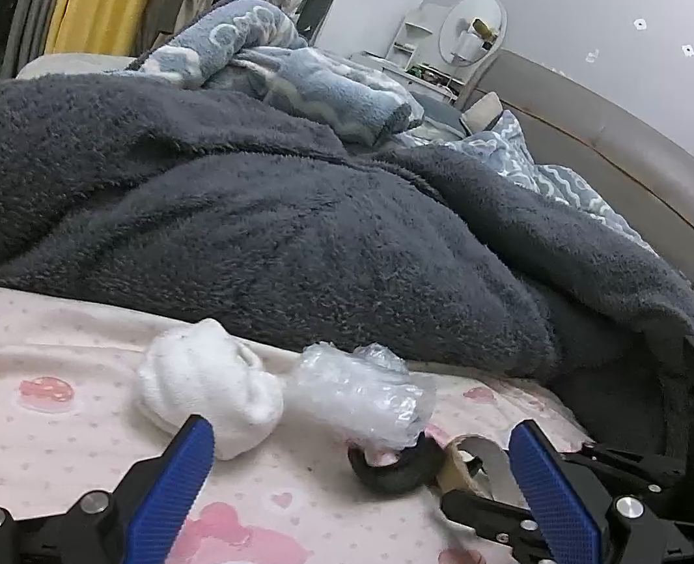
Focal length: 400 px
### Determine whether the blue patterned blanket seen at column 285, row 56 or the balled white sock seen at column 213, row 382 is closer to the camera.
the balled white sock

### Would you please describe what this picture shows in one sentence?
A gripper with blue pads is held over a bed with a pale pink printed sheet, where a few small items lie in front of rumpled blankets, with a headboard and a round mirror in the background.

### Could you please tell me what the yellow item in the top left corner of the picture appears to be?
It appears to be a piece of yellow hanging fabric, possibly a curtain or a garment.

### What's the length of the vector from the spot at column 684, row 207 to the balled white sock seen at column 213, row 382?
approx. 185.4 centimeters

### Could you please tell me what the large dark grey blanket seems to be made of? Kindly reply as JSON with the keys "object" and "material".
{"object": "dark grey blanket", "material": "fluffy fleece-like fabric"}

